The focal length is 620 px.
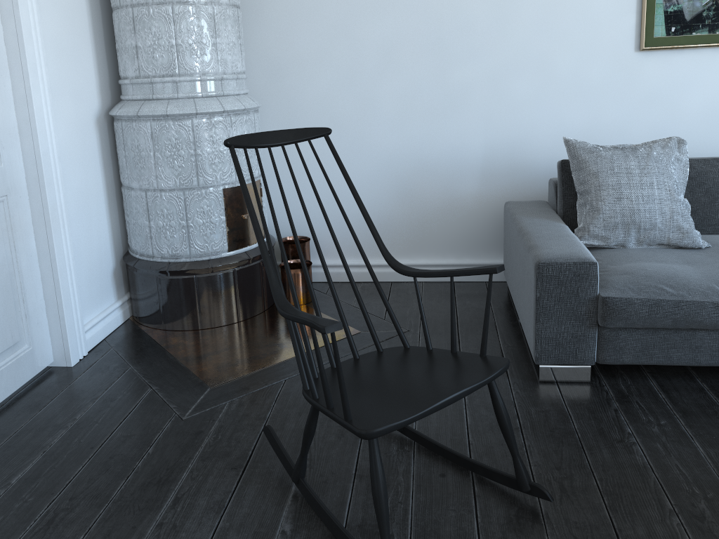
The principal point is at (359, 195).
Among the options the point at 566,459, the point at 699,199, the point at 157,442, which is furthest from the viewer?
the point at 699,199

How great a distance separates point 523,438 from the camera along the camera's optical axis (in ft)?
6.60

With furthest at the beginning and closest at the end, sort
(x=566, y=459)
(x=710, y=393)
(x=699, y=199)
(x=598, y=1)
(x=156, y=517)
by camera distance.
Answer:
(x=598, y=1), (x=699, y=199), (x=710, y=393), (x=566, y=459), (x=156, y=517)

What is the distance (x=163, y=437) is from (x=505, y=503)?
1.12 meters

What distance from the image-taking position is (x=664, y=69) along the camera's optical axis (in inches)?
123

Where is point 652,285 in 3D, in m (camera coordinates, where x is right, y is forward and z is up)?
(1.06, 2.23, -0.33)

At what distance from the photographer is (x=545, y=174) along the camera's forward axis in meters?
3.29

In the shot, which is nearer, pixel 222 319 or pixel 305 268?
pixel 305 268

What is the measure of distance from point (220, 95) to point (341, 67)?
2.39 ft

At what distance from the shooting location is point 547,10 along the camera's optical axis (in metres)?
3.13

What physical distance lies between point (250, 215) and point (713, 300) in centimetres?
163

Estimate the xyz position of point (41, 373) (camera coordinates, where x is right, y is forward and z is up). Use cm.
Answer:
(-133, 259, -74)

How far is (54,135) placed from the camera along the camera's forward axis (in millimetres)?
2530

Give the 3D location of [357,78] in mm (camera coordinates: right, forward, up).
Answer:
(-13, 3304, 629)

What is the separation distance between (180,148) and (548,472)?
1967mm

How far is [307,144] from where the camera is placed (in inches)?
134

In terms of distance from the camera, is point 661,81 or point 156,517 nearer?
point 156,517

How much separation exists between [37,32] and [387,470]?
208 centimetres

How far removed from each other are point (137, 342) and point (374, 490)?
178cm

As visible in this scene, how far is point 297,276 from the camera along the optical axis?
317 centimetres

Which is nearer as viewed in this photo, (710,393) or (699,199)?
(710,393)

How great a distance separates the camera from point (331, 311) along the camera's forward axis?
311cm

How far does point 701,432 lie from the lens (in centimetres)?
198
